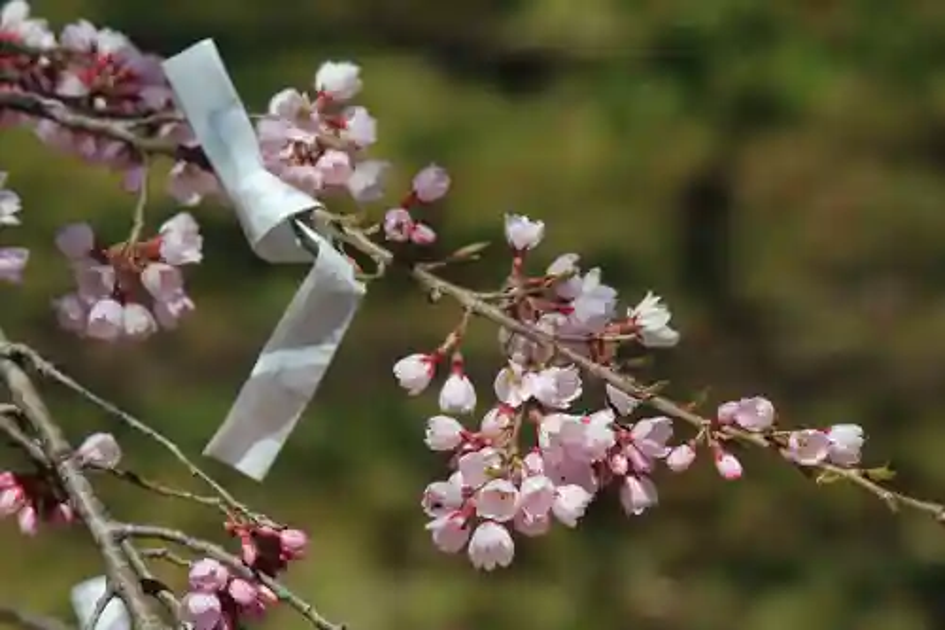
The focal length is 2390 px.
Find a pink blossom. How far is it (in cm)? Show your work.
Location: (592, 305)
Opposite edges: (583, 332), (600, 271)
Size in pixels = √((600 - 583)² + (332 - 271)²) = 63 px
Actual size ≈ 2.1 cm
Depth = focal length · actual size / size in pixels = 2390 · 2.1 / 63 = 79.7 cm
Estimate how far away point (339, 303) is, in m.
0.819
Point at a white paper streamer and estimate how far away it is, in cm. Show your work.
Location: (274, 245)
Opposite edges: (210, 40), (267, 472)
Size in pixels = √((267 - 210)² + (472 - 40)²) = 436 px
Actual size ≈ 15.0 cm
Depth = focal length · actual size / size in pixels = 2390 · 15.0 / 436 = 82.2 cm
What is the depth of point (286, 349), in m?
0.826
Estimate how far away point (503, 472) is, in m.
0.774
